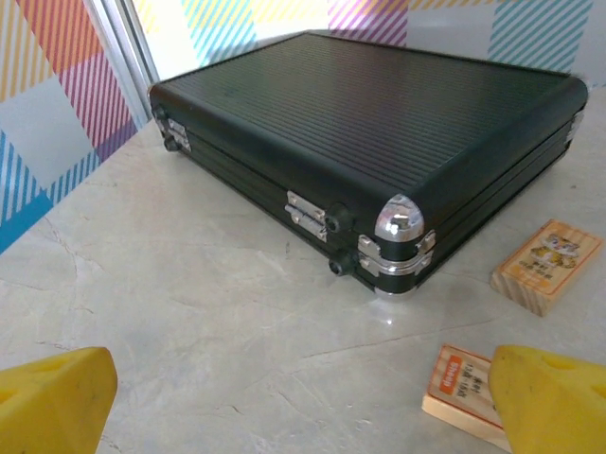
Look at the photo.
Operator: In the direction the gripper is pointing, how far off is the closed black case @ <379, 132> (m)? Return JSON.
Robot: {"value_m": 0.151}
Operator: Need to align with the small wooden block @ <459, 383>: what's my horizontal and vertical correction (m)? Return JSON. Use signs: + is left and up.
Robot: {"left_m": -0.066, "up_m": -0.052}
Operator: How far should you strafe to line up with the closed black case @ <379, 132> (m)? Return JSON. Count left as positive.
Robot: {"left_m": -0.047}
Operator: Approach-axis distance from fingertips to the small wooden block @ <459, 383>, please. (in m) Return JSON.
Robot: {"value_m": 0.041}
